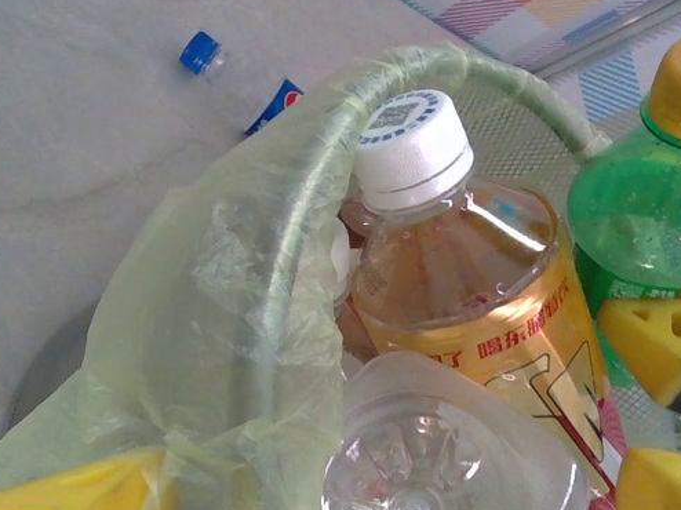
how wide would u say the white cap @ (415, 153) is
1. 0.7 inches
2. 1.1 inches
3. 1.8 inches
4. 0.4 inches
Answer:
2.
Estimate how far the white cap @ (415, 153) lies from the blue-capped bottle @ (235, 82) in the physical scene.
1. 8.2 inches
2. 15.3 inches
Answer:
2.
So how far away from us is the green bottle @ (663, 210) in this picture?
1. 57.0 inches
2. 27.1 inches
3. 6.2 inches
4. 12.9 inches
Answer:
3.
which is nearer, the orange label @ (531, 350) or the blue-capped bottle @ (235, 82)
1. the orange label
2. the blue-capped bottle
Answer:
1.
